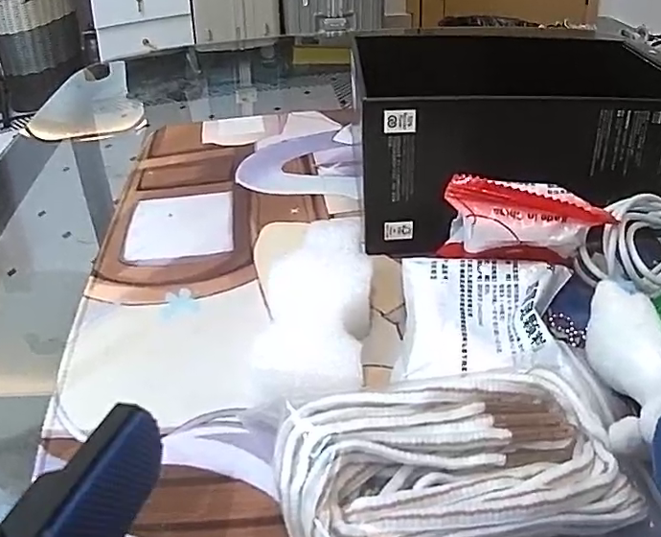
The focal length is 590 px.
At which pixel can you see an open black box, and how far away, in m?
(538, 134), 0.234 m

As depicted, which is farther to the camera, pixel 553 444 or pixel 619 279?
pixel 619 279

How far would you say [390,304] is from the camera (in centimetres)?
23.8

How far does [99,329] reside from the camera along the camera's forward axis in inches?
9.21

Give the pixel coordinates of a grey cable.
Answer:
(653,235)

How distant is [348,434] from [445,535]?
0.037 metres

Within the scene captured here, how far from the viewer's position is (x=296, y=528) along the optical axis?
5.23 inches

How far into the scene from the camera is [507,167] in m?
0.243

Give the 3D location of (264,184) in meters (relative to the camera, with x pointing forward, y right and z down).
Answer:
(0.333, -0.038, -0.047)

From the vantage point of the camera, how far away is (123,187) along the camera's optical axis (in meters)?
0.342

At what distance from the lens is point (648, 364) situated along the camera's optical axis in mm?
161

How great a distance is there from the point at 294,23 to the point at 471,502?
76.70 inches

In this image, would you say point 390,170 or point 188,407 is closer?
point 188,407

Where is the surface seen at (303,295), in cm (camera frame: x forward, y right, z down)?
(21.2, -1.0, 1.0)

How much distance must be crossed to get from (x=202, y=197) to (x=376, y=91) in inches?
4.59

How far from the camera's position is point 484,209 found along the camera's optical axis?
0.205 meters

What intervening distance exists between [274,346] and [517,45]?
0.241 metres

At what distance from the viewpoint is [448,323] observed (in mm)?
214

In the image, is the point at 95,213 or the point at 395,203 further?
the point at 95,213

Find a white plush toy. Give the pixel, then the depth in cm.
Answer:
(644,345), 16.5 cm
